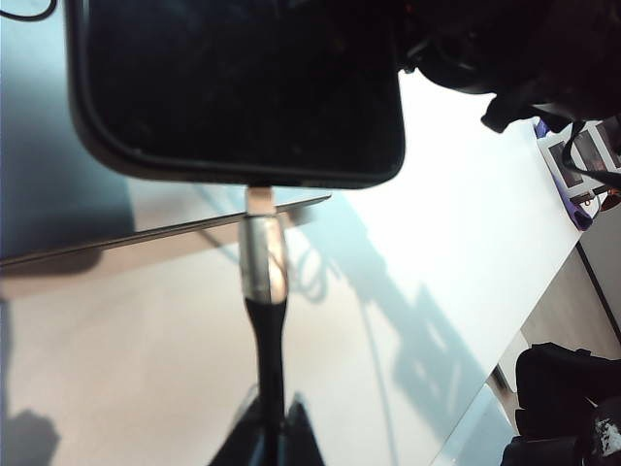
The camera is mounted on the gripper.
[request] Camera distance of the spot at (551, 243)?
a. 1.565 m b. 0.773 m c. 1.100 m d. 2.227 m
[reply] b.
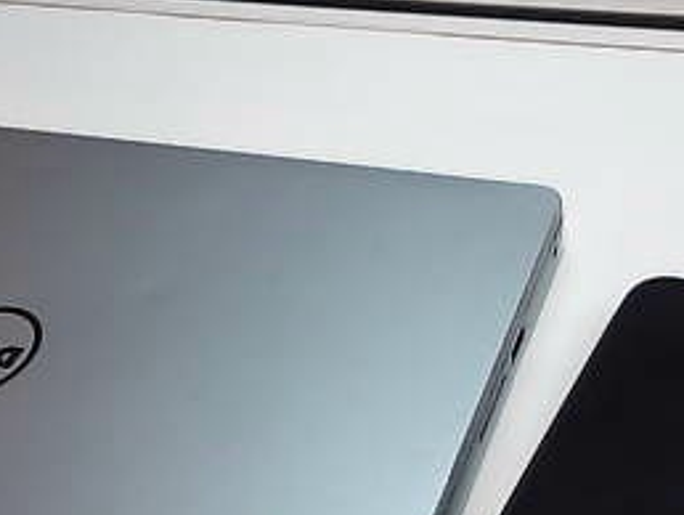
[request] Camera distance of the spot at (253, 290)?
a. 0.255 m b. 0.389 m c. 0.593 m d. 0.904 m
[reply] b.
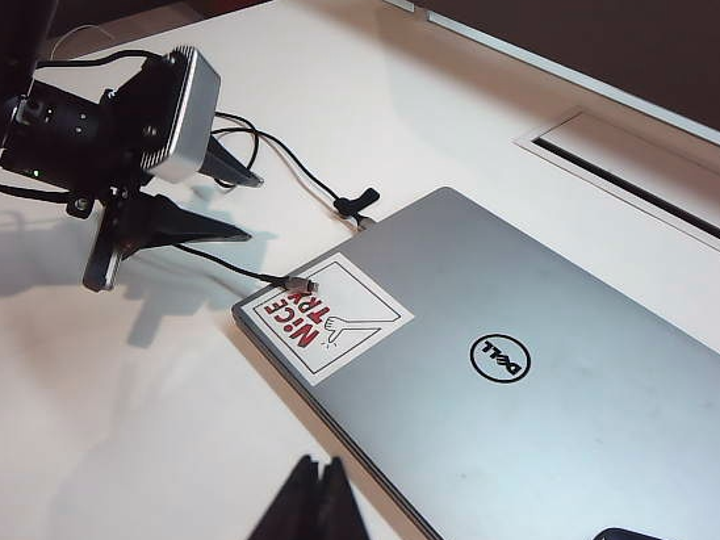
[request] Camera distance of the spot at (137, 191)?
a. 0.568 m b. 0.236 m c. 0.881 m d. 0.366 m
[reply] d.
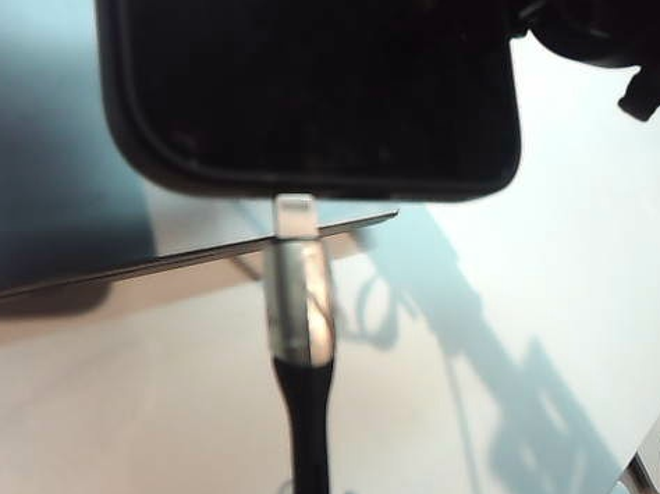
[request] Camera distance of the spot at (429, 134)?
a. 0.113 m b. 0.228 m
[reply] a.
